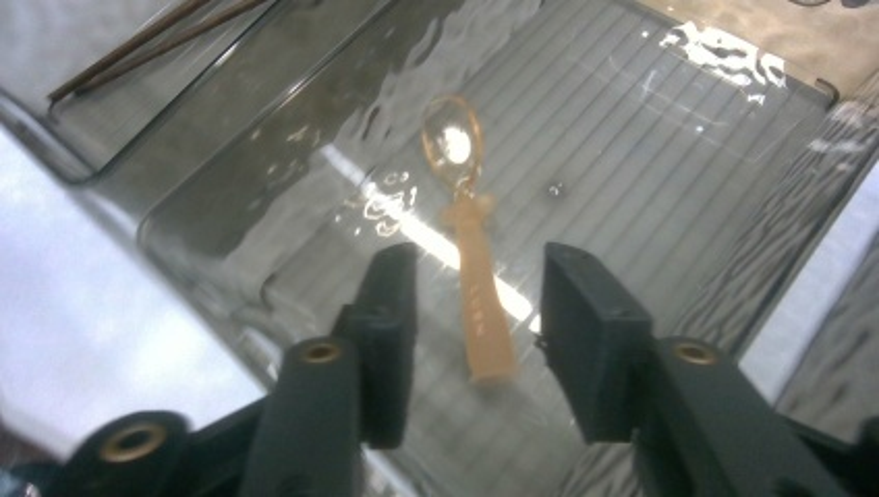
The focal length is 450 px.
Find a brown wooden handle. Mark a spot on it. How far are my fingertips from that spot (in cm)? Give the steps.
Where the fingertips would meet: pixel (474, 275), depth: about 11.2 cm
Brown wooden handle: pixel (486, 328), depth: about 19.0 cm
Ahead = object depth - fingertip depth = 19.0 - 11.2 = 7.8 cm
Right of the fingertips: about 1.1 cm
Down from the fingertips: about 2.7 cm
Total distance = sqrt(ahead^2 + right^2 + down^2) = sqrt(7.8^2 + 1.1^2 + 2.7^2) = 8.3 cm
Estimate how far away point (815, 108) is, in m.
0.213
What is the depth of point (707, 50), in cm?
23.1
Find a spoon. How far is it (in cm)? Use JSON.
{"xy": [450, 127], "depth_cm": 22.5}
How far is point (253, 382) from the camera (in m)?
0.195
